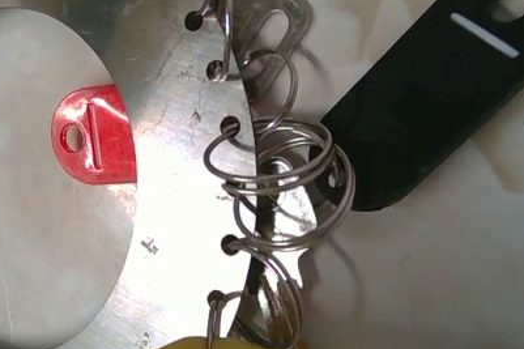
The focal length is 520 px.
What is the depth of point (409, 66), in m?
0.090
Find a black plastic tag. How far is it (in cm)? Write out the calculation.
Location: (463, 60)
Edges: (400, 39), (480, 124)
Span in pixels = sqrt((480 - 400)^2 + (124 - 39)^2) = 117 px
Physical span ≈ 2.0 cm
Distance from the camera = focal length * physical span / span in pixels = 520 * 2.0 / 117 = 8.9 cm
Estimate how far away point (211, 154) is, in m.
0.103
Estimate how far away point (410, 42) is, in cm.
9.0
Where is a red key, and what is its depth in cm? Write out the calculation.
Location: (92, 126)
Edges: (85, 88), (98, 183)
Span in pixels = sqrt((98 - 85)^2 + (183 - 88)^2) = 96 px
Physical span ≈ 2.2 cm
Distance from the camera = focal length * physical span / span in pixels = 520 * 2.2 / 96 = 11.9 cm
